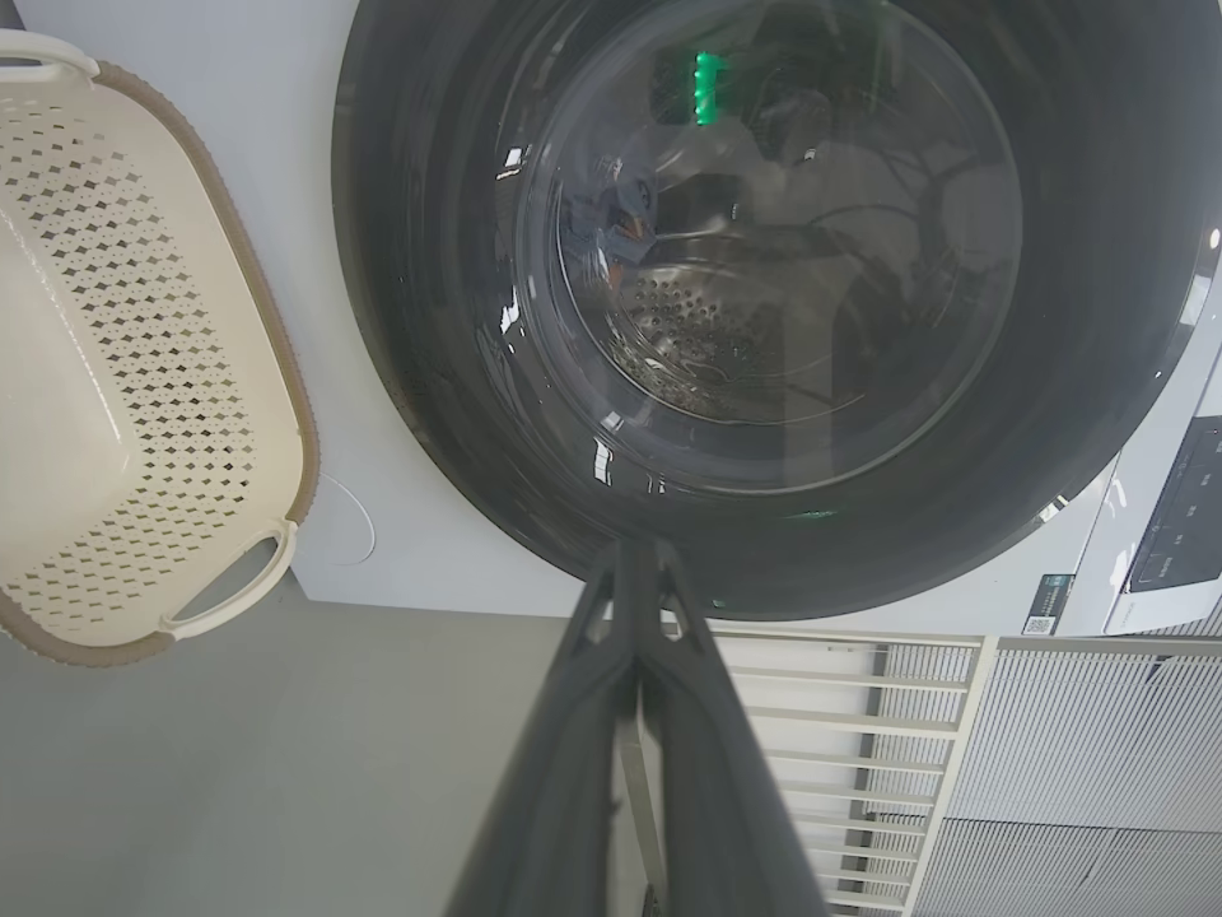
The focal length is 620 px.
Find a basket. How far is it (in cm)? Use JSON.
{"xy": [55, 256], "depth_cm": 38.1}
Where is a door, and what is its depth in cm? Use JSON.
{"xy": [414, 320], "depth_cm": 36.7}
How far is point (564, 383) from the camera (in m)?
0.415
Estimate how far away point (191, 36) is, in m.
0.336
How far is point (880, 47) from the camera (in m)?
0.307
